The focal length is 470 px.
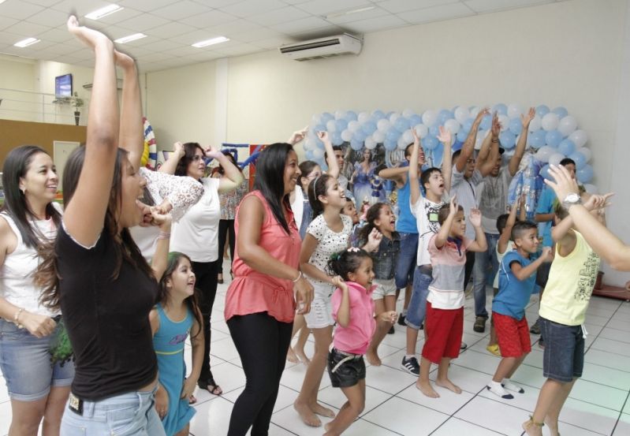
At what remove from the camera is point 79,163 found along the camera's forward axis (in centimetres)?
109

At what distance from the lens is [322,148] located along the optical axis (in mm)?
7387

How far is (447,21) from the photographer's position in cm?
679

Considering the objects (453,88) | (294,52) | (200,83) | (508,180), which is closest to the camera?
(508,180)

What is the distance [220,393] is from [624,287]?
204 inches

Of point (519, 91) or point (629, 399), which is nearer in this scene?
point (629, 399)

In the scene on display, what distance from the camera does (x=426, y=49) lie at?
23.1ft

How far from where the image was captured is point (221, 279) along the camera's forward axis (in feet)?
19.3

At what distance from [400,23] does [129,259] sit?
22.3 ft

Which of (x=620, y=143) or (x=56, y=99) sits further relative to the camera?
(x=56, y=99)

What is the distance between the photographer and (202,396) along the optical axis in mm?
2922

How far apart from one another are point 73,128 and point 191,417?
10903 millimetres

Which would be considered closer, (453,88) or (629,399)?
(629,399)

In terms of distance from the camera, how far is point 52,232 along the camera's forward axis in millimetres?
1890

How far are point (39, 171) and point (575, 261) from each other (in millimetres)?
2502

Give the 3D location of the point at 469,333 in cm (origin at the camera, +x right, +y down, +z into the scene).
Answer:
(144, 107, 442)

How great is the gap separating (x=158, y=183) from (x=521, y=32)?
566 cm

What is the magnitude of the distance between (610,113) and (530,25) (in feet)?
5.00

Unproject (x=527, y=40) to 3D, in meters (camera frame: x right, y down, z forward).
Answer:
(2.76, -2.30, 6.14)

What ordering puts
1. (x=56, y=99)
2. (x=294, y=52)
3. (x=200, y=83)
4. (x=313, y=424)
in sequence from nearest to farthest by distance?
(x=313, y=424) → (x=294, y=52) → (x=200, y=83) → (x=56, y=99)

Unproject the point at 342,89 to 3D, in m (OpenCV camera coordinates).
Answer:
(0.47, -2.19, 8.08)

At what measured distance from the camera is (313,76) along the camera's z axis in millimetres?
8508

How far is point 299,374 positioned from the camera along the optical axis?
11.0ft
